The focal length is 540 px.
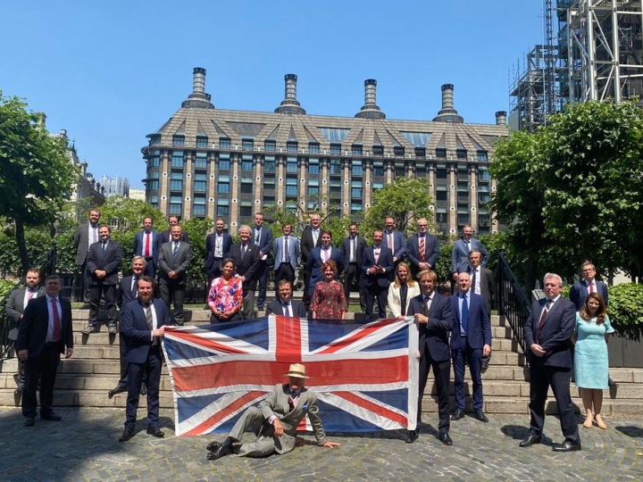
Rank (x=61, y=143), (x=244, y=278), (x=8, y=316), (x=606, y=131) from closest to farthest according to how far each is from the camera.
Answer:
(x=8, y=316) < (x=244, y=278) < (x=606, y=131) < (x=61, y=143)

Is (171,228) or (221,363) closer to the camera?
(221,363)

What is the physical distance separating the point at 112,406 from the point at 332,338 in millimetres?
3575

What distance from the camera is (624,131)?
16.5 meters

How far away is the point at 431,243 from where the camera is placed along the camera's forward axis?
33.6 feet

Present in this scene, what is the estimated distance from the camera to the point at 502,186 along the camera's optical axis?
72.3 feet

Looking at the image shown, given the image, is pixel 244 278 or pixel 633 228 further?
pixel 633 228

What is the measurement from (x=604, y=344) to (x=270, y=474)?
4873 millimetres

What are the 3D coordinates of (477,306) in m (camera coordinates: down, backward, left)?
(0.93, -7.64, -2.20)

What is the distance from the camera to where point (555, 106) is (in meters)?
48.4

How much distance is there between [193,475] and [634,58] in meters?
38.1

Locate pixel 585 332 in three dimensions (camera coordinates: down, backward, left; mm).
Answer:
(1256, -7412, -3620)

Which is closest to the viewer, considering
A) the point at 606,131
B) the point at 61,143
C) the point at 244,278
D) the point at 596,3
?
the point at 244,278

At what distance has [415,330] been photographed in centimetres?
695

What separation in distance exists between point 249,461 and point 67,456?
206 centimetres

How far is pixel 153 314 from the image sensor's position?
7050 millimetres

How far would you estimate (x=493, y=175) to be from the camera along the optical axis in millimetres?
23650

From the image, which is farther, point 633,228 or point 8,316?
point 633,228

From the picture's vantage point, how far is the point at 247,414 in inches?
243

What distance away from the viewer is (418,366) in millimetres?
6939

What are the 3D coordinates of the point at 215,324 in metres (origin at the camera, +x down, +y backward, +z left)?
(1.14, -7.41, 1.45)

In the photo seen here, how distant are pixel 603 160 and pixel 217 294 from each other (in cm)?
1365

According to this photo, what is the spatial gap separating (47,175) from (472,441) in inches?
711
